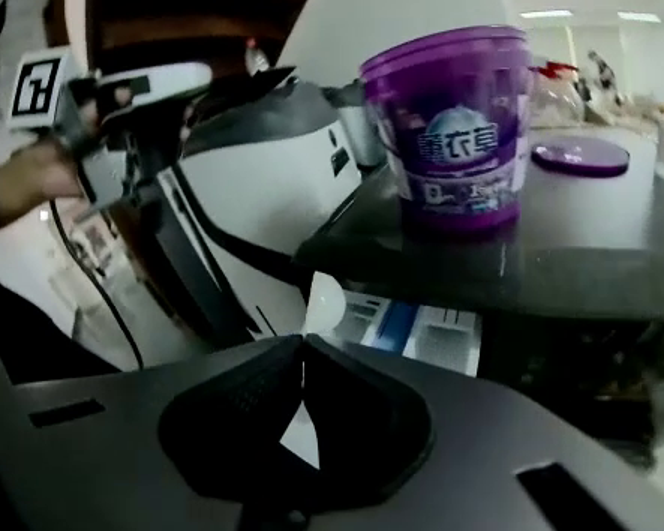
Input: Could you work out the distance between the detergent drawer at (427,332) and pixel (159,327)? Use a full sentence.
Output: The segment joining the detergent drawer at (427,332) and pixel (159,327) has a length of 195.7 cm.
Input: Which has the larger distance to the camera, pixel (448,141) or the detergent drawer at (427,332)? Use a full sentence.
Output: Depth comparison of pixel (448,141) and the detergent drawer at (427,332): the farther is the detergent drawer at (427,332).
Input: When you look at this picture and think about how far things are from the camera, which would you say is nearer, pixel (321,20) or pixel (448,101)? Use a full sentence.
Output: Of pixel (321,20) and pixel (448,101), nearest the camera position is pixel (448,101).
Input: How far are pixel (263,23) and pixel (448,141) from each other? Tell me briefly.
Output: Pixel (263,23) and pixel (448,141) are 165.8 cm apart.
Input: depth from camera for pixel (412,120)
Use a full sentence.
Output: Seen from the camera, pixel (412,120) lies at a depth of 15.5 cm.
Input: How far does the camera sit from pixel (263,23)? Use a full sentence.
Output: In this image, the depth of pixel (263,23) is roughly 89.2 cm.
